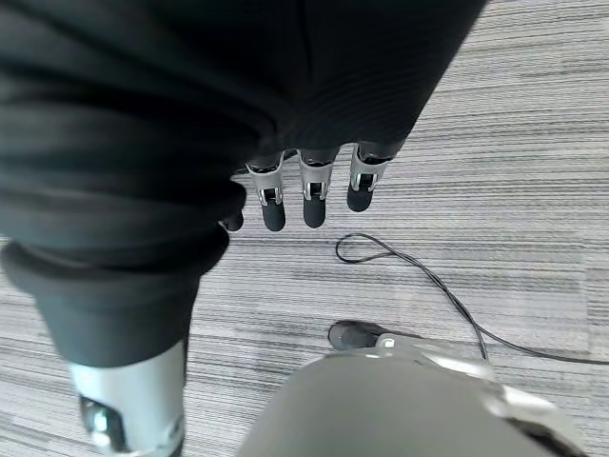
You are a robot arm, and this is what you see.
Pixel (407, 89) is at a depth of sixty-six millimetres.
Pixel (433, 136) is at a depth of six hundred eight millimetres.
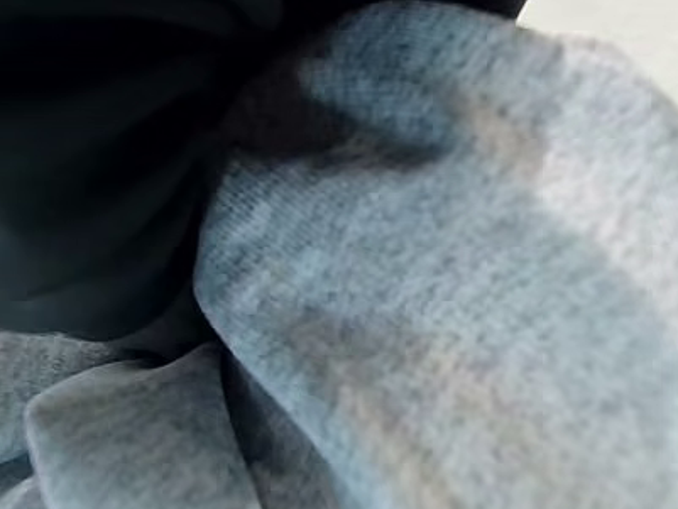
Pixel (352, 384) is at a depth of seventy-four millimetres.
Pixel (242, 296) is at a depth of seventy-three millimetres.
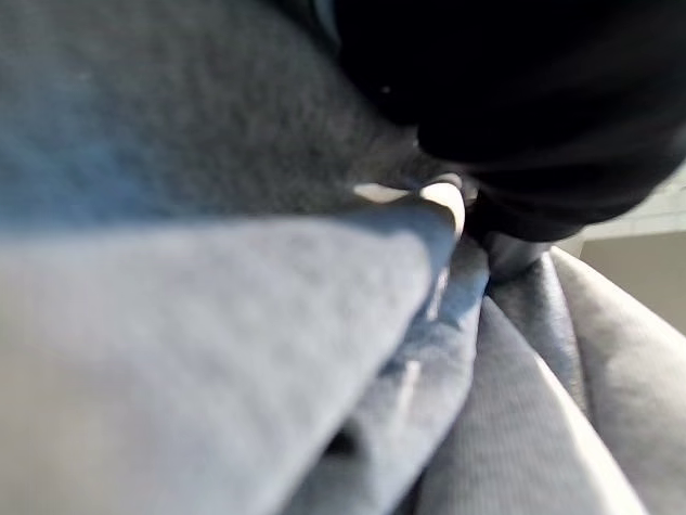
Pixel (635, 183) is at a depth of sixty-four millimetres.
Pixel (542, 452) is at a depth of sixty-three millimetres.
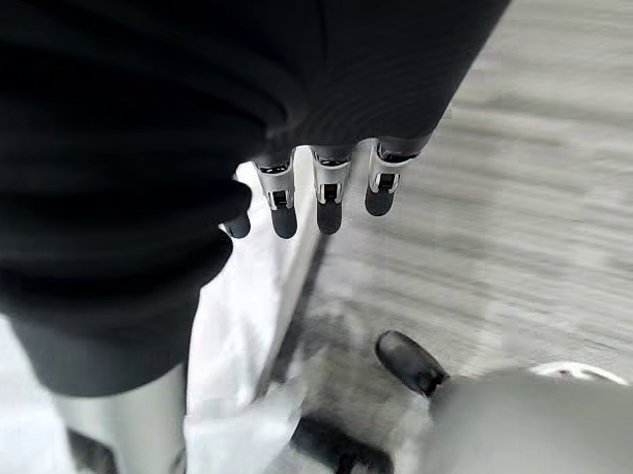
Pixel (431, 214) is at a depth of six hundred sixty-nine millimetres.
Pixel (160, 424) is at a depth of eighty-four millimetres.
